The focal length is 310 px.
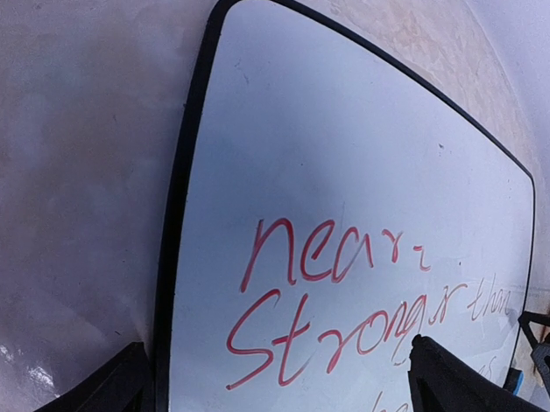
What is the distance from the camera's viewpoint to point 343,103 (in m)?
0.138

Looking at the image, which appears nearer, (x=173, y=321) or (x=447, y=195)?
(x=173, y=321)

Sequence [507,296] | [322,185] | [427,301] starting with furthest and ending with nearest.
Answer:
[507,296], [427,301], [322,185]

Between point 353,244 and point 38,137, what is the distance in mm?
134

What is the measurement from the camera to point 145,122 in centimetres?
9.7

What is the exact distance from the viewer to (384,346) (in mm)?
151

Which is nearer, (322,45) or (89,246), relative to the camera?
(89,246)

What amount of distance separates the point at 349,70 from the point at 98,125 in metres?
0.116

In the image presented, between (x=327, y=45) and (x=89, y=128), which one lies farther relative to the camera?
(x=327, y=45)

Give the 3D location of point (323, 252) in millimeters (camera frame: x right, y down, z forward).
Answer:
(21, 20, 130)

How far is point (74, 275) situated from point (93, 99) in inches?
2.31

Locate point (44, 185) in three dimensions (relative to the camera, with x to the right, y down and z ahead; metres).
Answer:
(-0.074, -0.007, 0.080)

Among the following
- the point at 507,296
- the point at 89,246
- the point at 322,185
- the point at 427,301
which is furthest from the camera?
the point at 507,296

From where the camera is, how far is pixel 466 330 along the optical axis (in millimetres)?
203

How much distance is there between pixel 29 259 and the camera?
3.04 inches

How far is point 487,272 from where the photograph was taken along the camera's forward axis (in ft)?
0.721

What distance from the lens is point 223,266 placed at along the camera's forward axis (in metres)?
0.109

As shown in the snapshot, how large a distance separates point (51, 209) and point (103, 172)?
0.022 meters

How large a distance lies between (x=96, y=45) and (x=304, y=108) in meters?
0.087

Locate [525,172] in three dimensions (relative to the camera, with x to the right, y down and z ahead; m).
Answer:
(0.306, -0.041, 0.291)

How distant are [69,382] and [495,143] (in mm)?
343

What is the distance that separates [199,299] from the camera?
10.4cm

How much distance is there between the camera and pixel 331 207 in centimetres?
13.3
